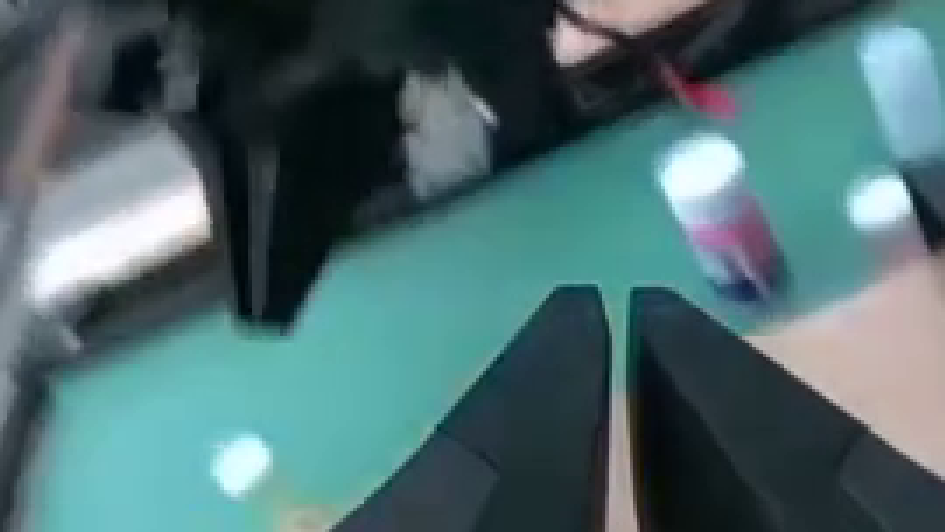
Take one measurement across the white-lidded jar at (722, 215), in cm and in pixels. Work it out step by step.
True span ≈ 8.0 cm
Edges: (686, 142), (763, 296)
Apparent span = sqrt((763 - 686)^2 + (296 - 142)^2) = 172 px
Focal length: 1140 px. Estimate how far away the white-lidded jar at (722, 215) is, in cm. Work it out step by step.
Distance from the camera = focal length * true span / apparent span = 1140 * 8.0 / 172 = 53.0 cm
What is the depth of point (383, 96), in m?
0.362
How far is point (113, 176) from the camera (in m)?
2.887
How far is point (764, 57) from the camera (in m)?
0.669
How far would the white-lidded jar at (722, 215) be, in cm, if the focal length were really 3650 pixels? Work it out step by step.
Distance from the camera = focal length * true span / apparent span = 3650 * 8.0 / 172 = 169.8 cm
